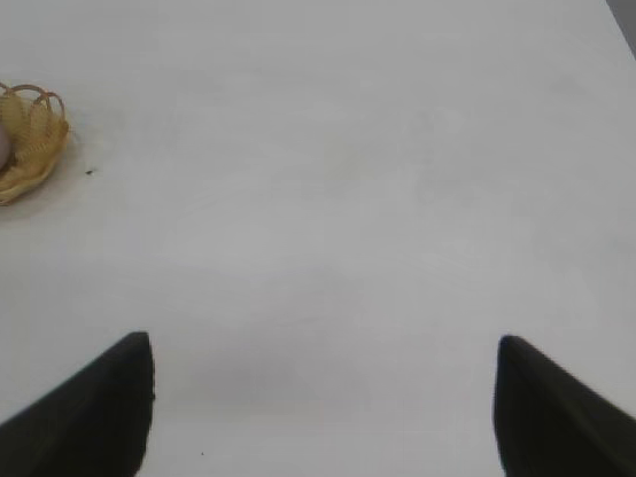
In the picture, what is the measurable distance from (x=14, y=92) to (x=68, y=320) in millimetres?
203

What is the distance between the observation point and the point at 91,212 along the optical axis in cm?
42.5

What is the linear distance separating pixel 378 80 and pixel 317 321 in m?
0.250

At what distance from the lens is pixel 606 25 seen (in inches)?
22.67

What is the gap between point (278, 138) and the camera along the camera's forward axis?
0.475 metres

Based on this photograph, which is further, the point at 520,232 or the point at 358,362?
the point at 520,232

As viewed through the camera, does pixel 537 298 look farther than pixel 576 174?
No

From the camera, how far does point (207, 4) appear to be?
1.956 feet

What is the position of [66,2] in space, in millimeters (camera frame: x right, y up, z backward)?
(-253, 237, -594)

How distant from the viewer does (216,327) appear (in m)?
0.369

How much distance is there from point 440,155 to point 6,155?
32.6cm

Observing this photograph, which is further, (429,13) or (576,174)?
(429,13)

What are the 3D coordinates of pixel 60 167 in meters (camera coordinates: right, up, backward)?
(-0.196, 0.054, -0.453)

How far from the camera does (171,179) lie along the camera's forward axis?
1.465 ft

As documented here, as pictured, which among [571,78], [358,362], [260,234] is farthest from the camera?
[571,78]

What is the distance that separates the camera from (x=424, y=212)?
42.7 cm

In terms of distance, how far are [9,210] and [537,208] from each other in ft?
1.248

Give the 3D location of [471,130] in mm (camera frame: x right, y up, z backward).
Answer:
(126, 89, -481)

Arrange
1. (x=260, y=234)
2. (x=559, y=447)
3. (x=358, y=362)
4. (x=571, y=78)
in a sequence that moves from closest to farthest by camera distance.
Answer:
(x=559, y=447) → (x=358, y=362) → (x=260, y=234) → (x=571, y=78)

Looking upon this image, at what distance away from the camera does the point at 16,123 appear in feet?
1.498

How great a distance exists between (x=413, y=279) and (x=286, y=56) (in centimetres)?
26.4

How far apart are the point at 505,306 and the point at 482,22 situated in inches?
12.97

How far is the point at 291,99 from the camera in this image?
0.505 meters
